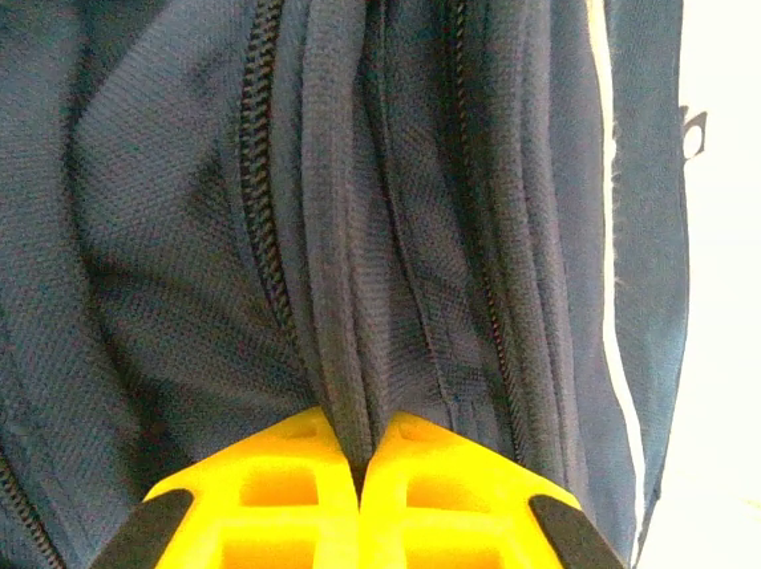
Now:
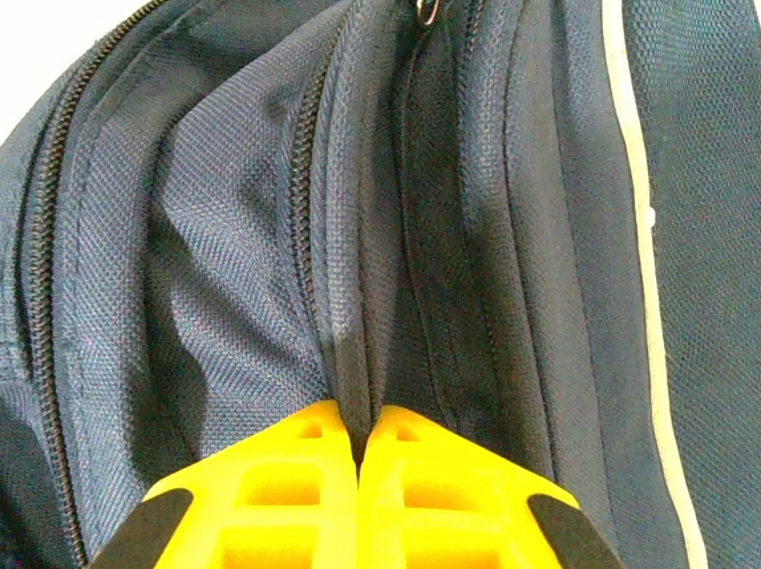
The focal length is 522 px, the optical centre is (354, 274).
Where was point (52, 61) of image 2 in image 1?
out of view
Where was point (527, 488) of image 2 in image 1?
on the gripper
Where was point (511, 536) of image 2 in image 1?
on the gripper
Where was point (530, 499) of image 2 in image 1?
on the gripper
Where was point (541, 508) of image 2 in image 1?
on the gripper
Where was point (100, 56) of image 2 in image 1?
out of view
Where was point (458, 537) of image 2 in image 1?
on the gripper
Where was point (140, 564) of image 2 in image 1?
on the gripper
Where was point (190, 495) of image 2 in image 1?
on the gripper
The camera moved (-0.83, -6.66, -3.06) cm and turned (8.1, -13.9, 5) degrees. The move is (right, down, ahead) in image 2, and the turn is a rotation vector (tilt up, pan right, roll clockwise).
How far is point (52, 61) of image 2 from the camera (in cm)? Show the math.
Match in image 1: out of view, so can't triangulate
Estimated depth ≈ 15.7 cm
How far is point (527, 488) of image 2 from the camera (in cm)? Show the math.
Match in image 1: it moves with the camera, so can't triangulate
Estimated depth ≈ 6.6 cm
